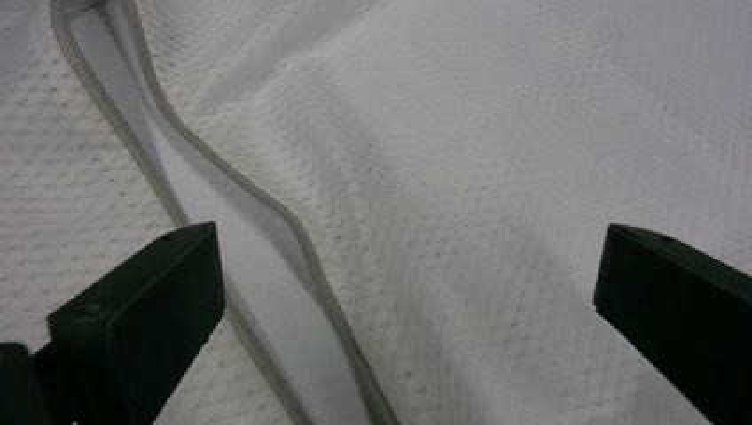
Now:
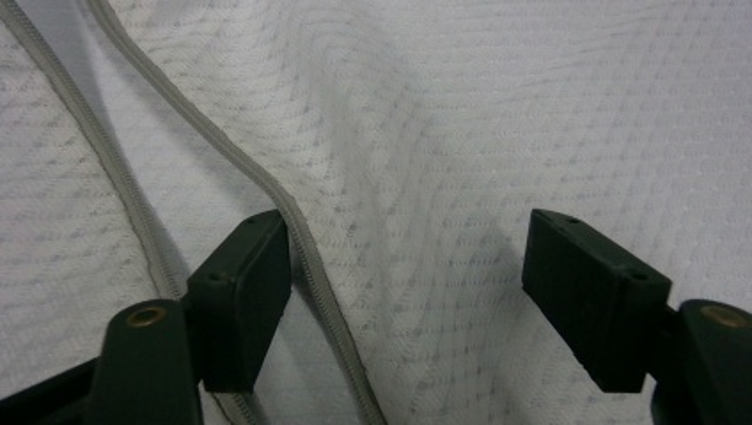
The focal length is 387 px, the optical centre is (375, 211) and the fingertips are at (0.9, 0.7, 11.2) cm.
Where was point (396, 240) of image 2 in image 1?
[367, 239]
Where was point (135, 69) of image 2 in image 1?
[187, 142]
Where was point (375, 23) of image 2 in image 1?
[346, 106]
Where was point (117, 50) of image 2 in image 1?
[175, 130]
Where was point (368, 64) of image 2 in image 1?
[342, 132]
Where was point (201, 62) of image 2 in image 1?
[230, 136]
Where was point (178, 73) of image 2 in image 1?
[216, 144]
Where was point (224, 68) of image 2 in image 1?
[246, 139]
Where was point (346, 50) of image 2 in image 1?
[328, 124]
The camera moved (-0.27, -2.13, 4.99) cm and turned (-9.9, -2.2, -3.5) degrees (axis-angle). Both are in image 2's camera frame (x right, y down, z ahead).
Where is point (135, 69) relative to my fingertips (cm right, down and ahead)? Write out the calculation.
Match in image 1: (187, 142)
Lens distortion: small
With the camera's turn undone = (187, 142) rotated by (9.9, 2.2, 3.5) degrees = (203, 61)
Shift in x = 203 - 135 = 68 px
Pixels from centre = 203 - 375 = -172 px
Depth = (focal length * move right - pixels from centre * move ahead) / shift = (387 * (-0.27) - (-172) * 4.99) / 68 = (-104.49 - (-858.28)) / 68 = 753.79 / 68 = 11.1 cm
Right of the camera = (x - centre x) * depth / focal length = (135 - 375) * 11.1 / 387 = -6.9 cm
Down from the camera = (y - centre y) * depth / focal length = (69 - 211) * 11.1 / 387 = -4.1 cm
From the fingertips = (right, down, depth) - fingertips = (-6.9, -4.1, 11.1) - (0.9, 0.7, 11.2) = (-7.8, -4.8, -0.1) cm
Between the fingers? no
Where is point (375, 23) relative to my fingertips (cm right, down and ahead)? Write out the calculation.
Match in image 1: (346, 106)
Lens distortion: small
With the camera's turn undone = (346, 106) rotated by (9.9, 2.2, 3.5) degrees = (369, 29)
Shift in x = 369 - 375 = -6 px, too small to triangulate
Depth ≈ 12.4 cm
Right of the camera = (x - centre x) * depth / focal length = (375 - 375) * 12.4 / 387 = 0.0 cm
Down from the camera = (y - centre y) * depth / focal length = (23 - 211) * 12.4 / 387 = -6.0 cm
From the fingertips = (right, down, depth) - fingertips = (0.0, -6.0, 12.4) - (0.9, 0.7, 11.2) = (-0.9, -6.7, 1.2) cm
Between the fingers? no
